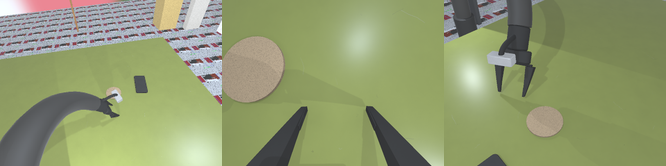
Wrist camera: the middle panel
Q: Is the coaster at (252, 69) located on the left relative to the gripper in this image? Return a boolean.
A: True
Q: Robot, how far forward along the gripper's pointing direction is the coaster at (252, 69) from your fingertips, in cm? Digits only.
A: 4
